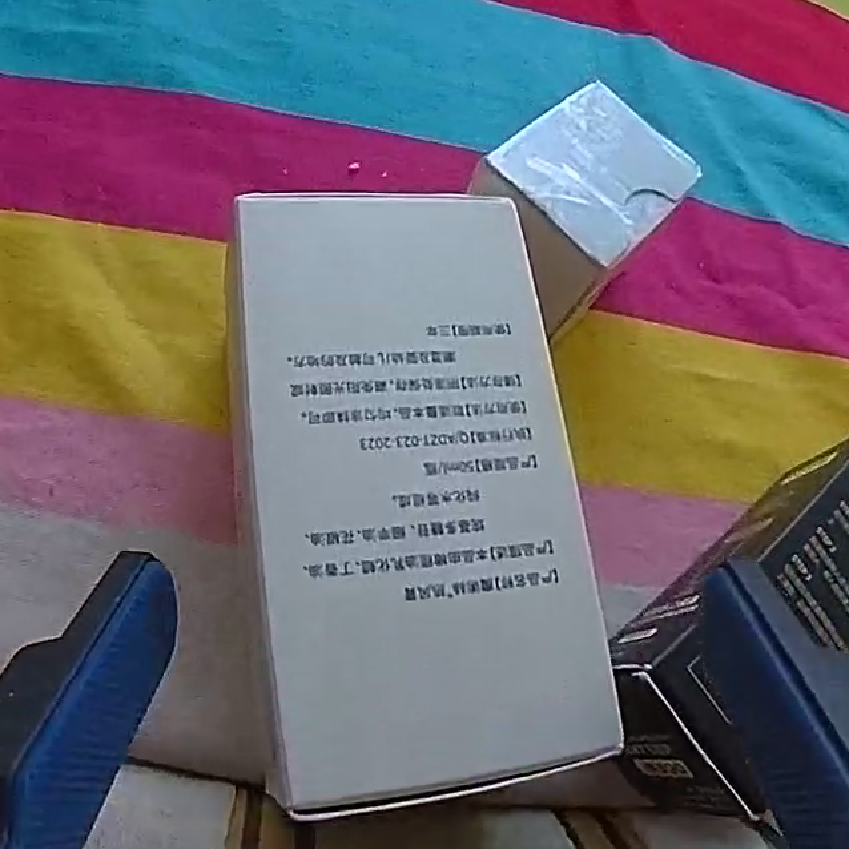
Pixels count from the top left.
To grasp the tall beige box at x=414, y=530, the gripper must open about 5 cm.
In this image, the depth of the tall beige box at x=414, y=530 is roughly 11 cm.
